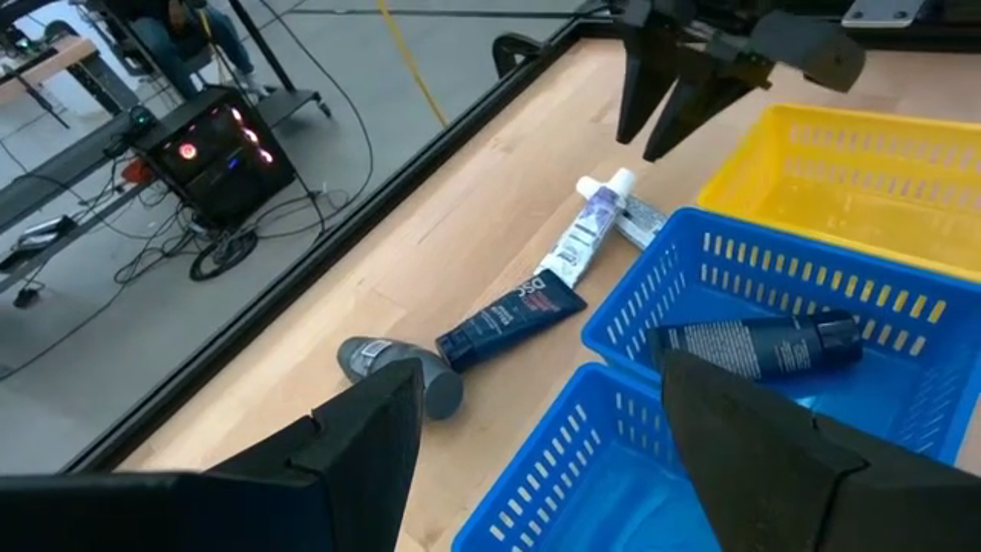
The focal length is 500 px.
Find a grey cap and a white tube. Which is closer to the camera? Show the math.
Grey cap: pixel (443, 393), depth ≈ 29.8 cm
White tube: pixel (590, 239), depth ≈ 35.9 cm
Depths: 29.8 < 35.9
Answer: grey cap
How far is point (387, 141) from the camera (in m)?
2.48
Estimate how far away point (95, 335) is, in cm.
215.2
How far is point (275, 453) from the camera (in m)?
0.06
